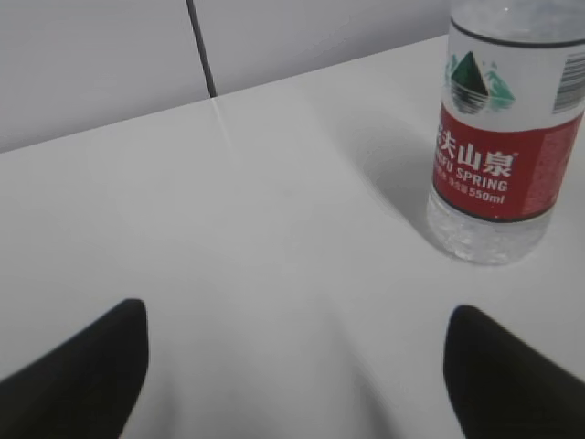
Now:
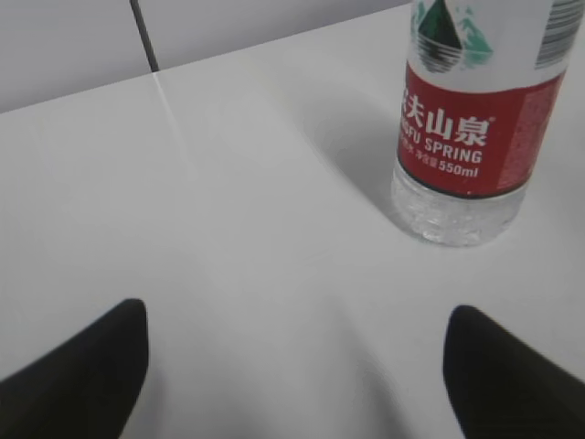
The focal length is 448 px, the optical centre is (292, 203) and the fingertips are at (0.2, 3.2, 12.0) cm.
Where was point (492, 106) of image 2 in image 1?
[515, 143]
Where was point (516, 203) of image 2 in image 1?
[542, 228]
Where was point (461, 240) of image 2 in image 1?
[490, 259]
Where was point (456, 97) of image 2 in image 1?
[484, 134]
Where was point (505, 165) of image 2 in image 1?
[529, 194]
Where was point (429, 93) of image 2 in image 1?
[460, 130]
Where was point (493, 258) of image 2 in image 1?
[519, 276]
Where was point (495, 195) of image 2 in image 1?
[521, 220]
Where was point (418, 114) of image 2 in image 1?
[450, 147]
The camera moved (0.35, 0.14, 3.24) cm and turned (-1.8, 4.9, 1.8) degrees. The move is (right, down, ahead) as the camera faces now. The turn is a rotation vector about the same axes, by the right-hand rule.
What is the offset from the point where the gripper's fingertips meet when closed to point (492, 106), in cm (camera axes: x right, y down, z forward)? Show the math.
In image 1: (515, 143)
Lens distortion: small
Corrected for the turn = (515, 143) rotated by (1.8, -4.9, -1.8) degrees = (468, 125)
Parallax in x = 468 - 492 = -24 px
Pixels from centre = 468 - 292 = 176 px
Depth = (focal length * move right - pixels from centre * move ahead) / parallax = (448 * 0.35 - 176 * 3.24) / (-24) = (156.8 - 570.24) / (-24) = -413.44 / (-24) = 17.2 cm
Right of the camera = (x - centre x) * depth / focal length = (492 - 292) * 17.2 / 448 = 7.7 cm
Down from the camera = (y - centre y) * depth / focal length = (106 - 203) * 17.2 / 448 = -3.7 cm
From the fingertips = (right, down, depth) - fingertips = (7.7, -3.7, 17.2) - (0.2, 3.2, 12.0) = (7.5, -6.9, 5.2) cm
Between the fingers? no
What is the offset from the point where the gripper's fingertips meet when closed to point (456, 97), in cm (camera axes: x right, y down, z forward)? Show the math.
In image 1: (484, 134)
Lens distortion: small
Corrected for the turn = (484, 134) rotated by (1.8, -4.9, -1.8) degrees = (439, 117)
Parallax in y = 117 - 97 = 20 px
Pixels from centre = 117 - 203 = -86 px
Depth = (focal length * move down - pixels from centre * move ahead) / parallax = (448 * 0.14 - (-86) * 3.24) / 20 = (62.72 - (-278.64)) / 20 = 341.36 / 20 = 17.1 cm
Right of the camera = (x - centre x) * depth / focal length = (456 - 292) * 17.1 / 448 = 6.3 cm
Down from the camera = (y - centre y) * depth / focal length = (97 - 203) * 17.1 / 448 = -4.0 cm
From the fingertips = (right, down, depth) - fingertips = (6.3, -4.0, 17.1) - (0.2, 3.2, 12.0) = (6.1, -7.2, 5.1) cm
Between the fingers? no
